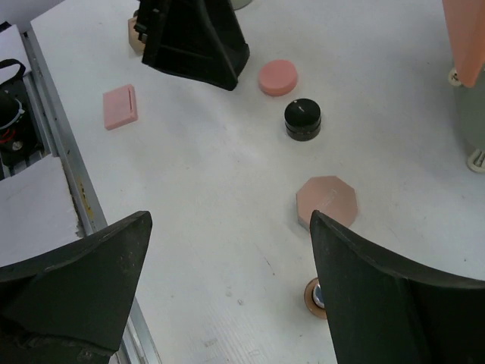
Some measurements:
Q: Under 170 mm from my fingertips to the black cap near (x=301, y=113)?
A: No.
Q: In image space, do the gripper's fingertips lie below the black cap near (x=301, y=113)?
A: Yes.
